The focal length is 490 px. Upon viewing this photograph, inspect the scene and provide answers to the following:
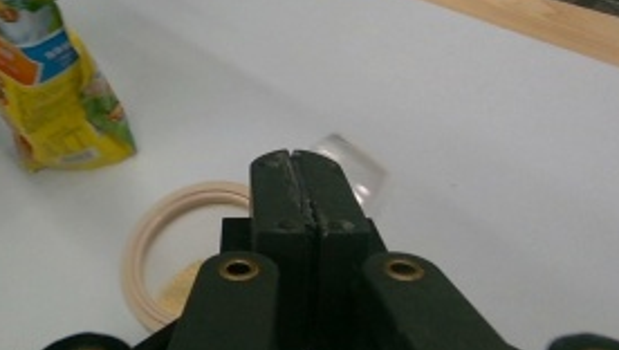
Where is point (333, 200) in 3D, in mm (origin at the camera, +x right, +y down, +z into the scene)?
(4, 5, 91)

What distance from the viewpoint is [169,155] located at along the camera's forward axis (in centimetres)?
37.5

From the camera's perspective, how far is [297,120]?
385 millimetres

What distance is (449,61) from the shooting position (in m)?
0.409

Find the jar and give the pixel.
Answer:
(182, 245)

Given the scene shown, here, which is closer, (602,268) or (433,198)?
(602,268)

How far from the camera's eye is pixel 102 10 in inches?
20.38

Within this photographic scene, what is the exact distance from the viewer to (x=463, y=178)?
0.337m

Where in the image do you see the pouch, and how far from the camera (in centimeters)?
(30, 57), 27.7 centimeters

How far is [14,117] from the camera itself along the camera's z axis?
316 millimetres

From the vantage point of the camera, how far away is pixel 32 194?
1.196ft

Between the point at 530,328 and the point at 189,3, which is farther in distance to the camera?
the point at 189,3

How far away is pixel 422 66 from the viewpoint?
0.408m

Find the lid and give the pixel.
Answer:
[355, 167]

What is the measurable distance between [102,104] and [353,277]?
0.318 meters

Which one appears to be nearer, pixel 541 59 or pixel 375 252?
pixel 375 252

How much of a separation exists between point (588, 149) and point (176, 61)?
13.28 inches

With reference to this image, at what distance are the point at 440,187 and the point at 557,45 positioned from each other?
0.559 ft

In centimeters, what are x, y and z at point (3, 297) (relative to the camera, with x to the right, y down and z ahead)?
(-21.0, 8.4, 31.2)

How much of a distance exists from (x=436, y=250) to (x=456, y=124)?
0.106 metres
